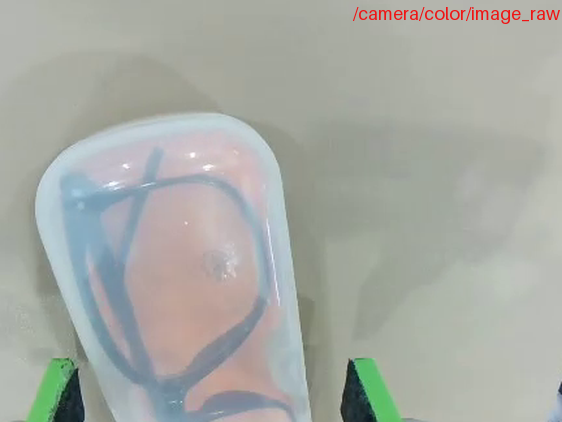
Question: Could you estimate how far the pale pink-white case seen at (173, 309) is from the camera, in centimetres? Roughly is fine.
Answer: 12 cm

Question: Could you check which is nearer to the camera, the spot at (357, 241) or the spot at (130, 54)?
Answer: the spot at (130, 54)

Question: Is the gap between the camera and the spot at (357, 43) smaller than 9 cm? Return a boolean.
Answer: false

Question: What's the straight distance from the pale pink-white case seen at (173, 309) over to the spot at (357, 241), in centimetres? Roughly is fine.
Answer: 6 cm

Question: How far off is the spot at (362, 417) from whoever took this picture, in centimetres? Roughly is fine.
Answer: 12 cm

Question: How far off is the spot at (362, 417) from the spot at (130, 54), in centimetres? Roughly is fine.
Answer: 12 cm

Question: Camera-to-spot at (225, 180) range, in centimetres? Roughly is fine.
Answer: 12 cm

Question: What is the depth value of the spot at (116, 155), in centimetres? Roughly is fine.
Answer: 12 cm

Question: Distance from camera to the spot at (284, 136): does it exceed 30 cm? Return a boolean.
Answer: false

